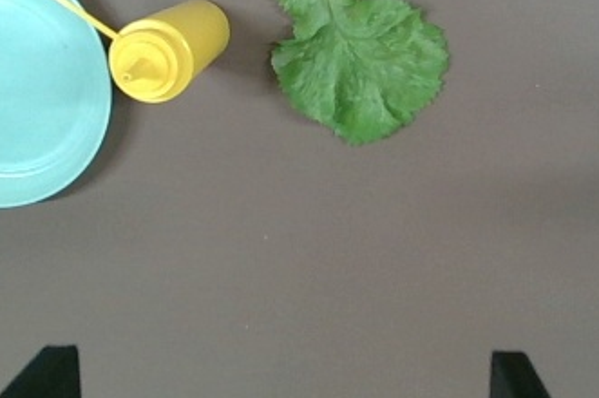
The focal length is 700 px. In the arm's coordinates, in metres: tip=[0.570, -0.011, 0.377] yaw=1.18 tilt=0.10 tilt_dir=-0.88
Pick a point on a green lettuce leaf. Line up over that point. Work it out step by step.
Green lettuce leaf: at (362, 62)
Where the gripper would land: (341, 91)
Offset right in the image ≈ 0.017 m
Offset up in the image ≈ 0.021 m
Image right, in the arm's axes = (cos(yaw), sin(yaw)) = (cos(1.18), sin(1.18)) = (0.381, 0.925)
Image up, in the arm's axes = (-sin(yaw), cos(yaw)) = (-0.925, 0.381)
Move = offset right × image right + offset up × image up = 0.017 × (0.381, 0.925) + 0.021 × (-0.925, 0.381) = (-0.013, 0.024) m
Target = tip + move = (0.570, -0.011) + (-0.013, 0.024) = (0.557, 0.013) m
Length of the move = √((-0.013)² + 0.024²) = 0.027 m
Already lined up (within 0.02 m)? 0.027 ≥ 0.02, so no
